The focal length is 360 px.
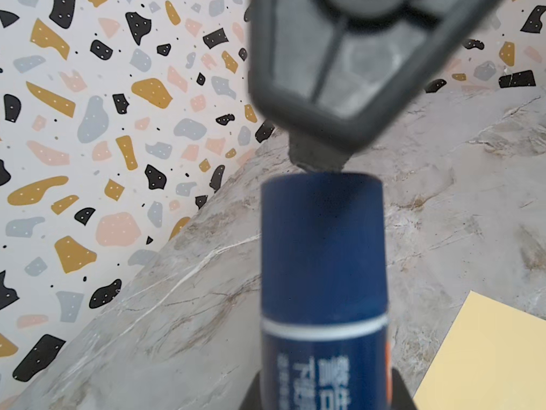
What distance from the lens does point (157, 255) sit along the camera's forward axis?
1.994ft

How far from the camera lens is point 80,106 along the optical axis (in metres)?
0.544

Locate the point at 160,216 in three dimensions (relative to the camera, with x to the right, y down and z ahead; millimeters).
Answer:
(-179, 16, 641)

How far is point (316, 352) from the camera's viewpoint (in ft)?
0.199

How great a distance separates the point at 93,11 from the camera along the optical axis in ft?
1.767

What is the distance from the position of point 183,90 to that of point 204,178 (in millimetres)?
148

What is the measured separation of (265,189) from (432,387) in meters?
0.284

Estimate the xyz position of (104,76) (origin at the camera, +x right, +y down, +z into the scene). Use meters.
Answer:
(-0.235, -0.173, 0.560)

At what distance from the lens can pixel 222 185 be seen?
0.684 meters

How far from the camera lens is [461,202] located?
0.398m

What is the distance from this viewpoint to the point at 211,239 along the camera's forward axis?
57.2cm

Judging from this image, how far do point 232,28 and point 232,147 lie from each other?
21.0cm

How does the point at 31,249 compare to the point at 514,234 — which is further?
the point at 31,249

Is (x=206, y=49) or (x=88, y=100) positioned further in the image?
(x=206, y=49)

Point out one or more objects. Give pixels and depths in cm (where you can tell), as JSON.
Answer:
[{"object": "envelope", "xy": [511, 406], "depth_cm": 24.3}, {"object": "dark blue glue stick", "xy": [322, 284]}]

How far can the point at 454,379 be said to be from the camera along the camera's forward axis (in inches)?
10.83

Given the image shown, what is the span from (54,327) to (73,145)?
0.233 meters
